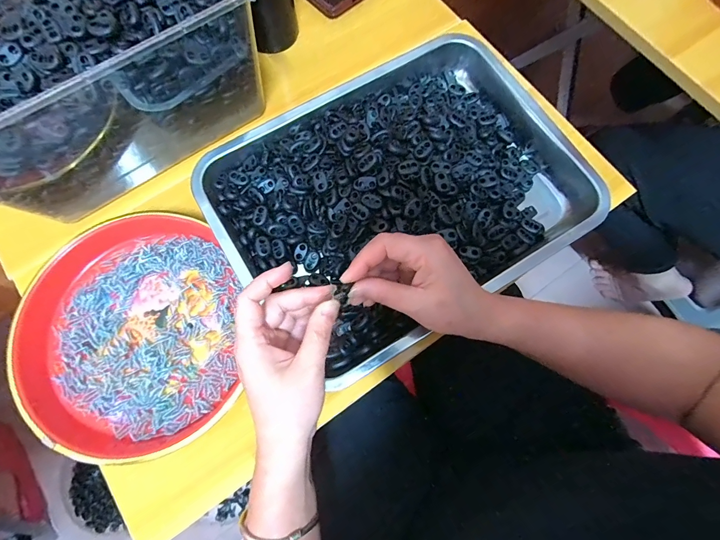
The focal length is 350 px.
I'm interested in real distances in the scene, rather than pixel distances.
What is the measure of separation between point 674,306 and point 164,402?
1.09 meters

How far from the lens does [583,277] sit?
93.1 centimetres

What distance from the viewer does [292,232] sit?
1.162 ft

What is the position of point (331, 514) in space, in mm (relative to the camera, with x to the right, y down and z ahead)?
(-27, 230, 332)

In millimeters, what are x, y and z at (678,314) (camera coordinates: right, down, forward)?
(781, 109, 864)

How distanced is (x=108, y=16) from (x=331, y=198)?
239mm

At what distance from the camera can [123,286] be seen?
0.35 meters

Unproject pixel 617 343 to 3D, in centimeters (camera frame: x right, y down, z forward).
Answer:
(21.0, 6.0, 28.8)

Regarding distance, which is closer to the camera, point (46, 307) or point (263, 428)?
point (263, 428)

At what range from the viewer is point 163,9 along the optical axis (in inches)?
12.76

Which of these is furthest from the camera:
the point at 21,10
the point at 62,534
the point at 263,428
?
the point at 62,534

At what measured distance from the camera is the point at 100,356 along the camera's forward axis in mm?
335

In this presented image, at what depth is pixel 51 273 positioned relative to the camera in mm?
346

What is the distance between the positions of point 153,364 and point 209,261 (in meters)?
0.11

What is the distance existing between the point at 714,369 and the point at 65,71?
0.57 metres

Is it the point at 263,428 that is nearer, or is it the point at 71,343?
the point at 263,428

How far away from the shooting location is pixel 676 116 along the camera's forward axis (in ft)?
2.44

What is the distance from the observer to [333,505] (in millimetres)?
338

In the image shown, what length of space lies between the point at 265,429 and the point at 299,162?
0.24 meters

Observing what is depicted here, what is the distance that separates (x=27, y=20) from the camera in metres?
0.30

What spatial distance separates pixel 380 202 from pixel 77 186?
29.7cm

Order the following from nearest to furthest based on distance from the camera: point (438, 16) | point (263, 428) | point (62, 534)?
point (263, 428) → point (438, 16) → point (62, 534)

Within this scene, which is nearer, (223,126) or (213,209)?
(213,209)
